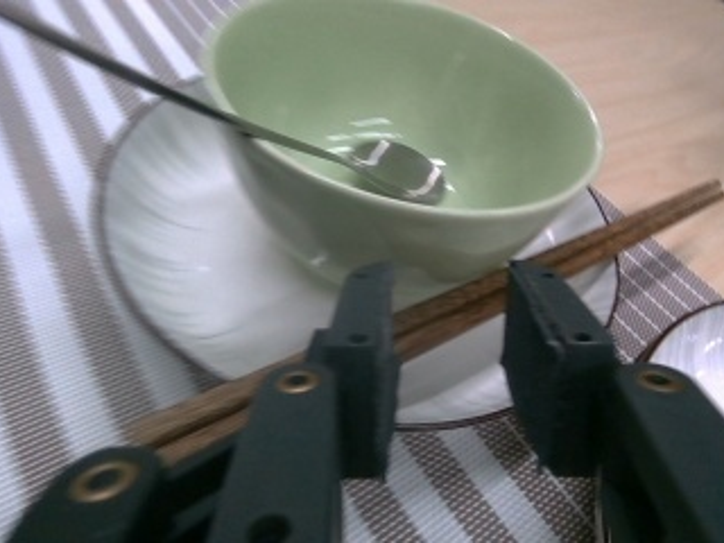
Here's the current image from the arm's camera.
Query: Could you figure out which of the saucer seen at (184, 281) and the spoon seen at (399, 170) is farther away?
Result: the spoon
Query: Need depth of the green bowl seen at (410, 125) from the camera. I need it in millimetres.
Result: 212 millimetres
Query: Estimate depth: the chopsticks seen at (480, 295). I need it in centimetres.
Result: 13.7 centimetres
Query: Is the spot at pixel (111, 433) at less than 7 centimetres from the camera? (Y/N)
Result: N
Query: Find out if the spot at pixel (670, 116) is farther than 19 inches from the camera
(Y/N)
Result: N
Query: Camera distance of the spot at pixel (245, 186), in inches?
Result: 5.6 inches
